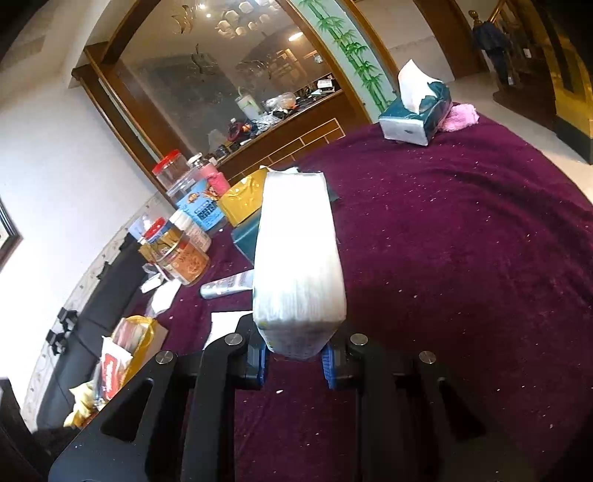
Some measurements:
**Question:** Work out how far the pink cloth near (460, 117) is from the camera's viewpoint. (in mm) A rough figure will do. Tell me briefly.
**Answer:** Close to 263 mm.

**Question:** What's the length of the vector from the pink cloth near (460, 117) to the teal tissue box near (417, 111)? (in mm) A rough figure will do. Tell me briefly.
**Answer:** roughly 89 mm

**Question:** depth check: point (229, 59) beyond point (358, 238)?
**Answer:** yes

